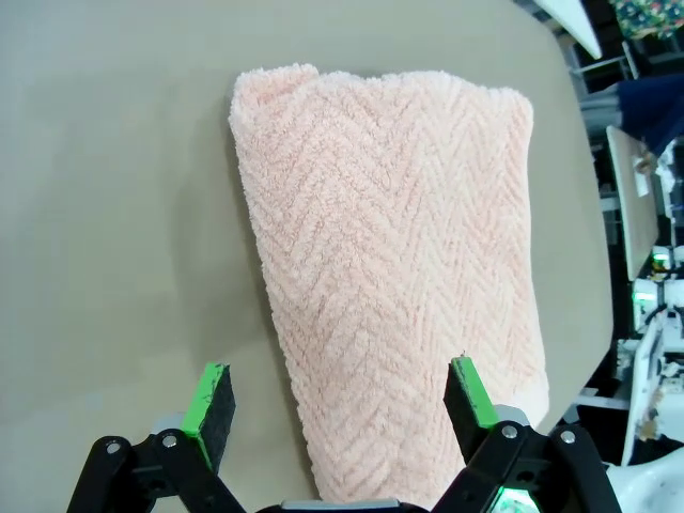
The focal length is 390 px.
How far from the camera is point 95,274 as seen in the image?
14.9 centimetres

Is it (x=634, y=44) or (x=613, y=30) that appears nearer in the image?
(x=613, y=30)

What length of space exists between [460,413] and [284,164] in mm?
119

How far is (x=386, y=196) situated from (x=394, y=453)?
0.119m

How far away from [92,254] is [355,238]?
4.65 inches

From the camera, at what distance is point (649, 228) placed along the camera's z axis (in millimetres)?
1567

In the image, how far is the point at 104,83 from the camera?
151 mm

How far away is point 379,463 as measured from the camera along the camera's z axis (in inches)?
6.44

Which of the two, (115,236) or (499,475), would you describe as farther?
(115,236)

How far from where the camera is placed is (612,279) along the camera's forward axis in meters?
1.317

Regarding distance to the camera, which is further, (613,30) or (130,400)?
(613,30)

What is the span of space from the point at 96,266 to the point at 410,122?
0.535ft

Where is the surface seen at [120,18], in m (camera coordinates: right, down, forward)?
(-0.118, -0.130, 0.153)

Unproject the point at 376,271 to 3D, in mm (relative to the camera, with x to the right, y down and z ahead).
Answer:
(15, 4, 167)

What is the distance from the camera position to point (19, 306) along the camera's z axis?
126 millimetres

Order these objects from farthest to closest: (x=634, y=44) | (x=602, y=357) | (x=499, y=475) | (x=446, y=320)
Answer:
(x=634, y=44), (x=602, y=357), (x=446, y=320), (x=499, y=475)

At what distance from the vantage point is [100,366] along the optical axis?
147 mm

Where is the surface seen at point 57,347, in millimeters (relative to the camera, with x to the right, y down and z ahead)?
(-124, 37, 135)

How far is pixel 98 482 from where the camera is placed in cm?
8.0

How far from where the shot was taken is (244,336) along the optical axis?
192 mm

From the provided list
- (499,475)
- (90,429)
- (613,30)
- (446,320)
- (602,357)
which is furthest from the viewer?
(613,30)

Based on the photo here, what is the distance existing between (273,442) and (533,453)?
0.145 metres

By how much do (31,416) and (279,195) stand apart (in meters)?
0.152
